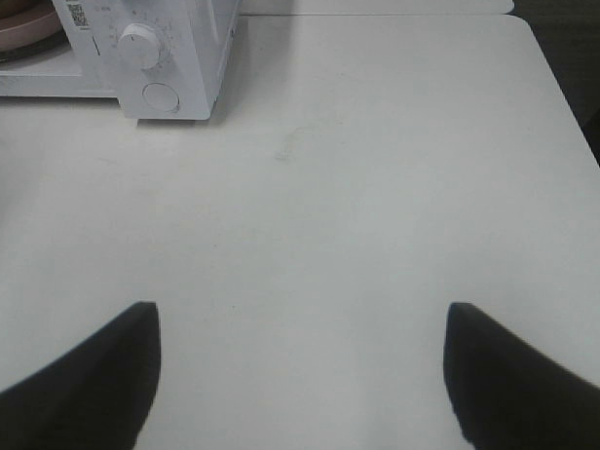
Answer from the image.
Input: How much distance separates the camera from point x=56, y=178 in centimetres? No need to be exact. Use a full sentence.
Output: By my estimate, point x=56, y=178 is 49 centimeters from the camera.
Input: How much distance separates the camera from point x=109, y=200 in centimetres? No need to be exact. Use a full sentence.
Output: By my estimate, point x=109, y=200 is 47 centimeters from the camera.
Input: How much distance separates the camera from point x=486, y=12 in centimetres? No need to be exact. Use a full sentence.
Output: By my estimate, point x=486, y=12 is 68 centimeters from the camera.
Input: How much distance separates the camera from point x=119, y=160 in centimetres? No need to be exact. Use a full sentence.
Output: By my estimate, point x=119, y=160 is 51 centimeters from the camera.
